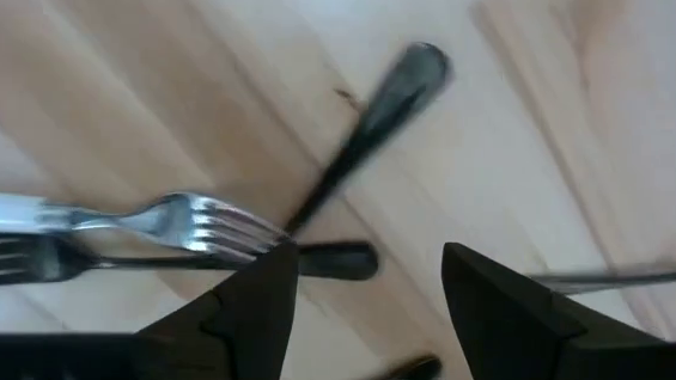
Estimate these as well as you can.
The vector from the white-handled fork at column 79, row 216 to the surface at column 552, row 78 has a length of 7.3 in.
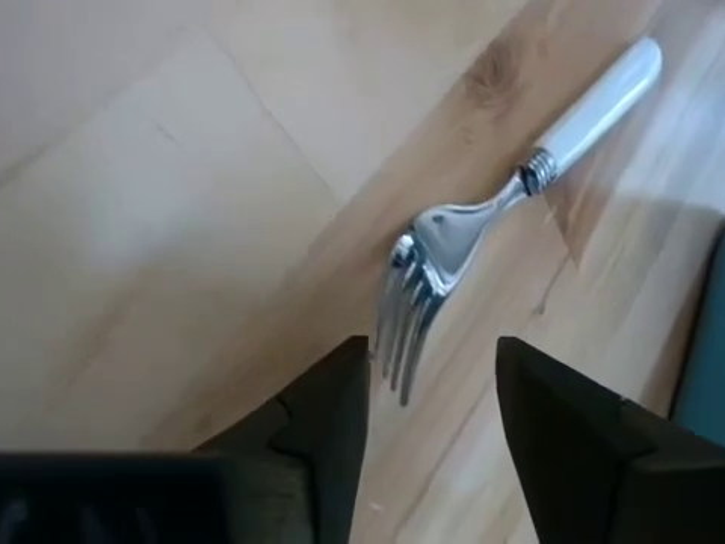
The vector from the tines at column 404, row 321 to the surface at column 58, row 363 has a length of 2.9 in.
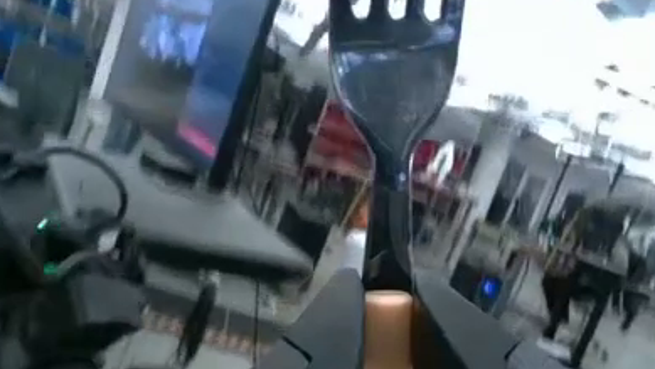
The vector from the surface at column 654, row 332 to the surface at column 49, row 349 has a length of 184.2 in.
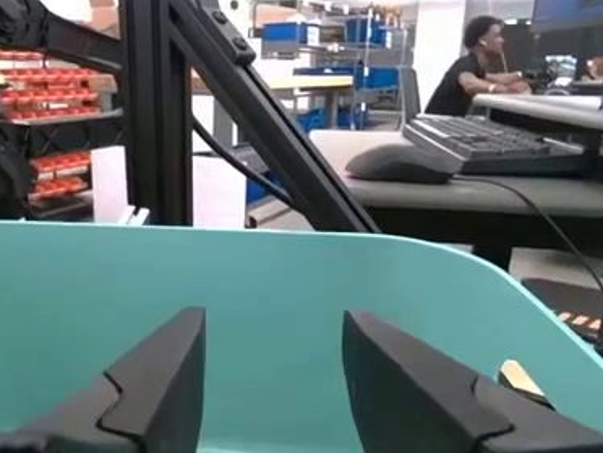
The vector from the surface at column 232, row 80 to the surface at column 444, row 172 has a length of 15.0 in.
